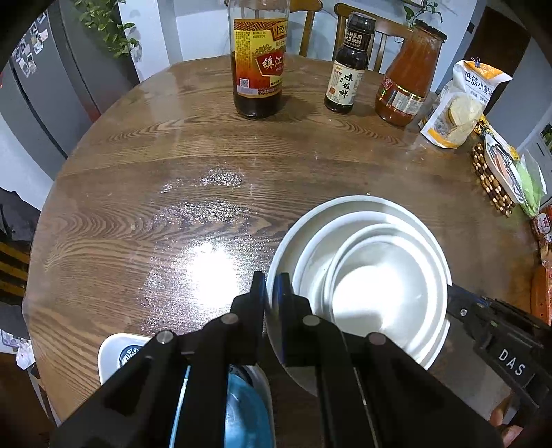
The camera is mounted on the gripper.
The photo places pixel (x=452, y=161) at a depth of two hundred sixty-eight millimetres.
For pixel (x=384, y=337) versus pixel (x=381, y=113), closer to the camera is pixel (x=384, y=337).
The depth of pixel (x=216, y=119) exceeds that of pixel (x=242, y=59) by eighty-two millimetres.
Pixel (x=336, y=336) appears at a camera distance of sixty-nine millimetres.
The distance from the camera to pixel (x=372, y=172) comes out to two hundred thirty-two millimetres.
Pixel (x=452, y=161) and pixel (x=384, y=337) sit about three hundred seventy-four millimetres from each other.
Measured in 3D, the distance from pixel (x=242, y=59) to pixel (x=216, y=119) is ninety-nine millimetres.
